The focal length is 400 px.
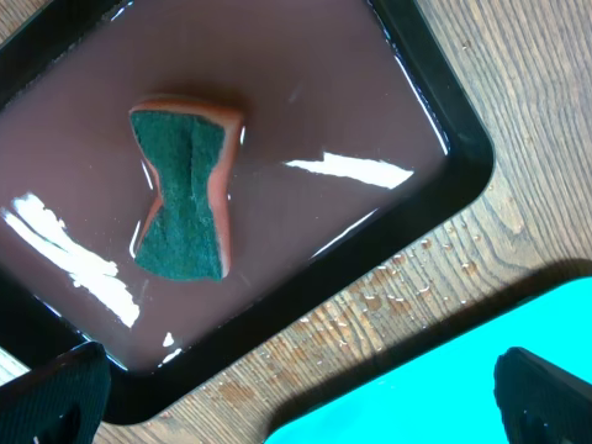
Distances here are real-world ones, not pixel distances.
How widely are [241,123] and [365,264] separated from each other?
4.01 inches

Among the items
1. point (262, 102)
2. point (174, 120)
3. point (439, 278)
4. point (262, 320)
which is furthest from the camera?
point (439, 278)

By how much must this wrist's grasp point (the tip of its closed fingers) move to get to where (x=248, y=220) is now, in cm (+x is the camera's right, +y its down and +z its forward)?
(-2.9, -3.5, 14.4)

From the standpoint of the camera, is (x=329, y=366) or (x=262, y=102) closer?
(x=262, y=102)

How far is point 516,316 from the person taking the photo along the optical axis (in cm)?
27.5

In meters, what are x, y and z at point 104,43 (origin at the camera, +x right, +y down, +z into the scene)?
(-0.095, -0.089, 0.199)

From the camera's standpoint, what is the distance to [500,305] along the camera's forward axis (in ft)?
0.920

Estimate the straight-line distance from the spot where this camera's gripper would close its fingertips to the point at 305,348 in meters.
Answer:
0.194

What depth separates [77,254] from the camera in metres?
0.239

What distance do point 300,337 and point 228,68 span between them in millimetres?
178

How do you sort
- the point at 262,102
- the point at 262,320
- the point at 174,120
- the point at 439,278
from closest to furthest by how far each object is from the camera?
the point at 174,120, the point at 262,102, the point at 262,320, the point at 439,278

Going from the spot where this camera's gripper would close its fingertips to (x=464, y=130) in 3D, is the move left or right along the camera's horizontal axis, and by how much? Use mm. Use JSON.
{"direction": "right", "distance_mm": 87}

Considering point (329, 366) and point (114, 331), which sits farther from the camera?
point (329, 366)

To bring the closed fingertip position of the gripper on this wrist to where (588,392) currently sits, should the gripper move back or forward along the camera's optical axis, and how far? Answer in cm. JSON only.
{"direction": "back", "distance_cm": 2.6}

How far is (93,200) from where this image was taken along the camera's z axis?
22.8 centimetres

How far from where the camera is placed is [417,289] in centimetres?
27.0

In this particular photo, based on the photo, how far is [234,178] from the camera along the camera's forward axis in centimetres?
23.0

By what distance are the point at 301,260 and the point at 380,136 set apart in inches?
3.50

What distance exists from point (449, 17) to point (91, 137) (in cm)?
20.1

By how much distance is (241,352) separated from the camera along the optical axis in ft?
0.762

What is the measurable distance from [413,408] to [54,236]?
278mm

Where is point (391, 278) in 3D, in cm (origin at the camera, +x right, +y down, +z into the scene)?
(6.4, 3.7, 26.6)

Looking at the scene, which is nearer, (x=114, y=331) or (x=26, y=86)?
(x=26, y=86)

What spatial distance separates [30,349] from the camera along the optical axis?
0.749ft

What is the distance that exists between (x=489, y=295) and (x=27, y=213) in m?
0.296

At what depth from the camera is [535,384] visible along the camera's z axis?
79mm

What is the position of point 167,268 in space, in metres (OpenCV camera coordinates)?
(-0.070, 0.025, 0.220)
